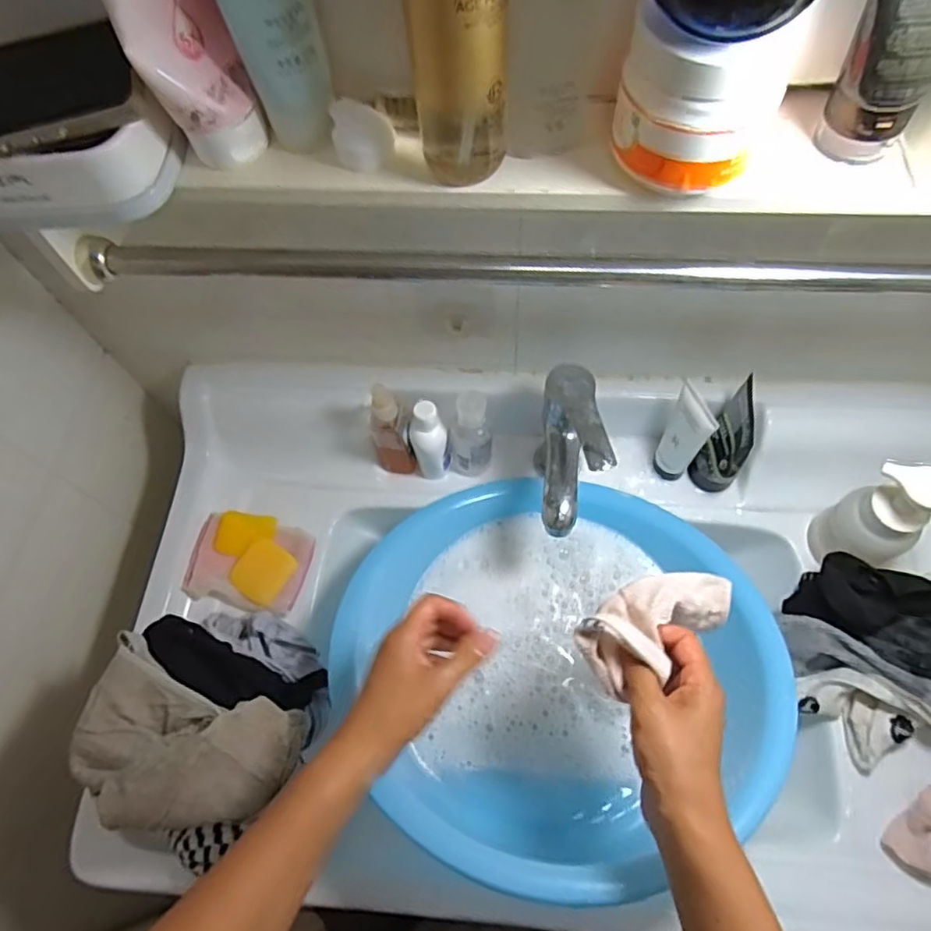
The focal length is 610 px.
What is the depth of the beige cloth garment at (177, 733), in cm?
46.5
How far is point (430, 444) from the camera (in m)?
0.611
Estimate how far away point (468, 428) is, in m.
0.599
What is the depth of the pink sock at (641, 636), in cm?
43.3
